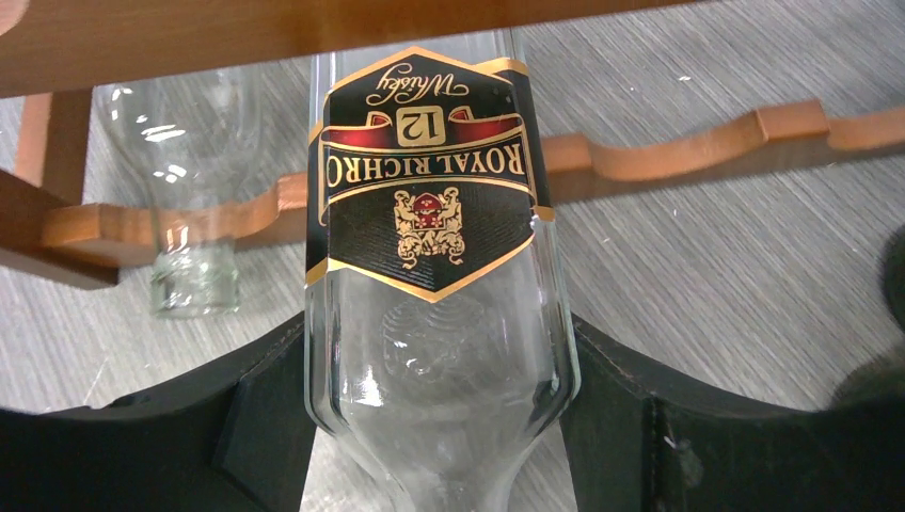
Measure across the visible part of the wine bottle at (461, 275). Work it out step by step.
Actual size ≈ 6.2 cm
Edges: (306, 297), (558, 262)
Apparent size = √((558 - 306)² + (297 - 262)²) = 254 px
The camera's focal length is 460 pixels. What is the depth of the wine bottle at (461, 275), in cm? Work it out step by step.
Distance = focal length × actual size / apparent size = 460 × 6.2 / 254 = 11.2 cm
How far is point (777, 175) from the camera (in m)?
0.22
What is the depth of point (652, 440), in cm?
7.5
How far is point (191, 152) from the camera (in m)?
0.17
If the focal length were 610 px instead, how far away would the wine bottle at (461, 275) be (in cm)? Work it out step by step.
Distance = focal length × actual size / apparent size = 610 × 6.2 / 254 = 14.9 cm
